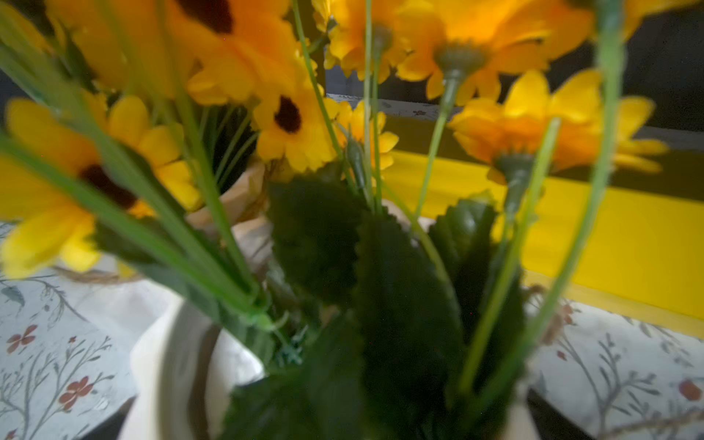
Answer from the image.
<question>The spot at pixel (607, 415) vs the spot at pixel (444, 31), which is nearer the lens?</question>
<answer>The spot at pixel (444, 31).</answer>
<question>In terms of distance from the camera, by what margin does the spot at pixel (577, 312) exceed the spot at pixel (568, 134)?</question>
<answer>7.1 cm.</answer>
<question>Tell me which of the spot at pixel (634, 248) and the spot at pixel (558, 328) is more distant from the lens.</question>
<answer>The spot at pixel (634, 248).</answer>
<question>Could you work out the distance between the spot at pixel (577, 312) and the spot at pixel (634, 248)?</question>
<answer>6.5 cm.</answer>
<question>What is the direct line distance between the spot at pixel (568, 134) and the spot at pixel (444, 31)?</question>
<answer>4.7 cm.</answer>
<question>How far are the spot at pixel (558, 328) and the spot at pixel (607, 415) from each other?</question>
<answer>3.4 cm.</answer>
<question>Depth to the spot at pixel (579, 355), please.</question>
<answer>12.0 cm.</answer>
